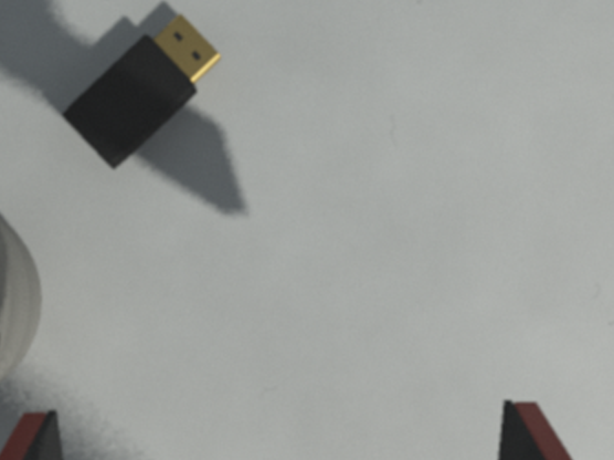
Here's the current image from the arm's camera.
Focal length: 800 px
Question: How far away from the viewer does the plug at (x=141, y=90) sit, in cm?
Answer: The depth is 22.5 centimeters.

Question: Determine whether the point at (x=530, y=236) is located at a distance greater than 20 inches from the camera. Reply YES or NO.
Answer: NO

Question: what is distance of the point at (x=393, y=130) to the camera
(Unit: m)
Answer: It's about 0.234 meters away.

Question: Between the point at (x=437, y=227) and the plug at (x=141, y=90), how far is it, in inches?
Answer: approx 3.6 inches

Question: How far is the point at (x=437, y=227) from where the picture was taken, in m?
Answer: 0.231 meters or so.

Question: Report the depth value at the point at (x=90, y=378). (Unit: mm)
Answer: About 224 millimeters.

